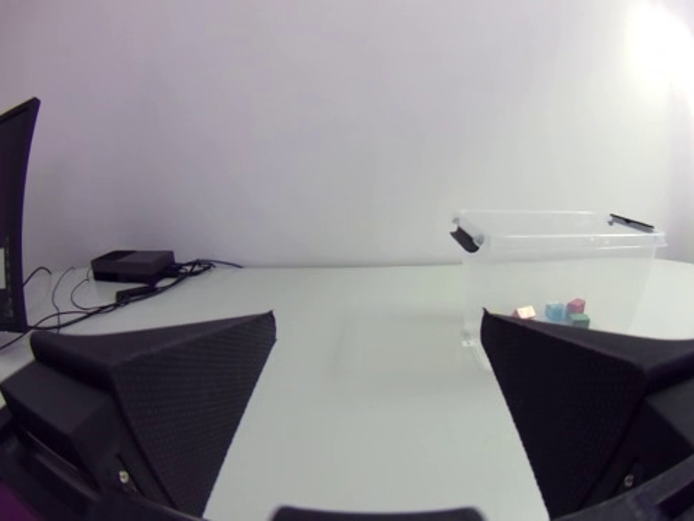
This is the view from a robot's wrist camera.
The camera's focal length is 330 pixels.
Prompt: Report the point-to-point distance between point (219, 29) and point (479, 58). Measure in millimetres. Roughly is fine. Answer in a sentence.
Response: As the crow flies, point (219, 29) to point (479, 58) is 668 millimetres.

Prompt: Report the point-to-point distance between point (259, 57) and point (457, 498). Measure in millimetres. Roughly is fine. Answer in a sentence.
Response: As the crow flies, point (259, 57) to point (457, 498) is 882 millimetres.

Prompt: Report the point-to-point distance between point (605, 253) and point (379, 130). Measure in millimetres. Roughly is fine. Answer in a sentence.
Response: As the crow flies, point (605, 253) to point (379, 130) is 560 millimetres.

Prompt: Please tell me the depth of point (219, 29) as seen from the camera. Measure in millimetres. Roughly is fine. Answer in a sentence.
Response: The depth at point (219, 29) is 646 millimetres.

